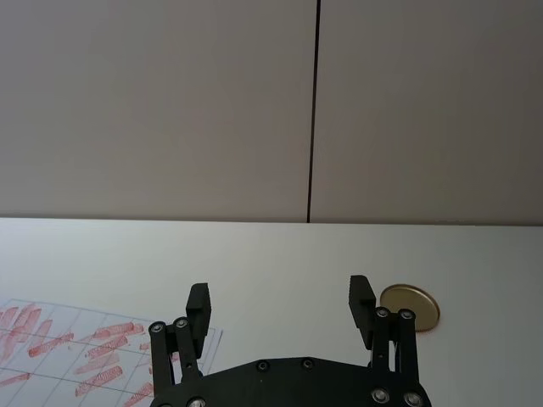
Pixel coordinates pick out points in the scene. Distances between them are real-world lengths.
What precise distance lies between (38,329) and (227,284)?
0.711 feet

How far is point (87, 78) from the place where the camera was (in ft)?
1.463

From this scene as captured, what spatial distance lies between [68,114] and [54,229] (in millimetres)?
177

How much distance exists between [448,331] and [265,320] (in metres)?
0.208

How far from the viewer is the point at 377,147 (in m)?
0.476

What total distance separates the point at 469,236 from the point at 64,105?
62.4cm

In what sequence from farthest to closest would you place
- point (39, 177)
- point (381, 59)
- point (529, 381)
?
point (39, 177), point (381, 59), point (529, 381)

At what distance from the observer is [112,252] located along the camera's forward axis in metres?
0.466

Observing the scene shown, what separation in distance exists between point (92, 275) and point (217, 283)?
0.543 ft

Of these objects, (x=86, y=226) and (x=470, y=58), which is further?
(x=86, y=226)

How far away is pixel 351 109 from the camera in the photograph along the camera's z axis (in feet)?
1.485

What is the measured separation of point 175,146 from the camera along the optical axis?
0.485 meters

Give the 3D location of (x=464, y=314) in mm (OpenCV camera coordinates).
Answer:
(229, 132, 395)

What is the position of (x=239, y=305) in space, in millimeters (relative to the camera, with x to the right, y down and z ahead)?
(-40, 122, 399)

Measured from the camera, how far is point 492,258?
0.469 metres

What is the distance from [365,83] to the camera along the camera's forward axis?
1.432 feet

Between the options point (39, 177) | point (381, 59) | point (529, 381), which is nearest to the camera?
point (529, 381)

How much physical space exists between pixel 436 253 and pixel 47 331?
502 millimetres

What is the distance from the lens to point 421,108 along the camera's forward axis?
0.449 m

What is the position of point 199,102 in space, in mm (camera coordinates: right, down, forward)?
(-100, -139, 455)

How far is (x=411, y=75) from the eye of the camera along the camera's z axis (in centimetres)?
43.0

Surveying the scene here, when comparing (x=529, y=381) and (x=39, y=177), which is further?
(x=39, y=177)

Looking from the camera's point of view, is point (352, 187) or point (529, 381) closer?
point (529, 381)
